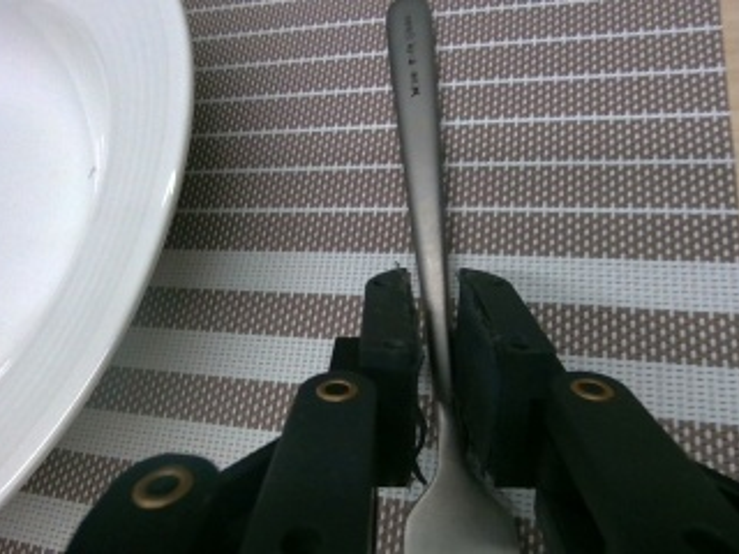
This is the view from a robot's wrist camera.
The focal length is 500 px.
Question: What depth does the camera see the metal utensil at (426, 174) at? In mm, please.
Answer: ~128 millimeters

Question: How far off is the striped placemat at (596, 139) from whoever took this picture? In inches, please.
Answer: ~4.8 inches

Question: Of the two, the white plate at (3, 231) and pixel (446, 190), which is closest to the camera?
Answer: pixel (446, 190)

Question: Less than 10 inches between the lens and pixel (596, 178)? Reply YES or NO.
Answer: YES

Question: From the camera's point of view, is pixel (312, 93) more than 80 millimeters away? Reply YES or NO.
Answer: YES

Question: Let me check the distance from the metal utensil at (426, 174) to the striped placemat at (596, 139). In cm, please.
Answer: ~4.3 centimeters

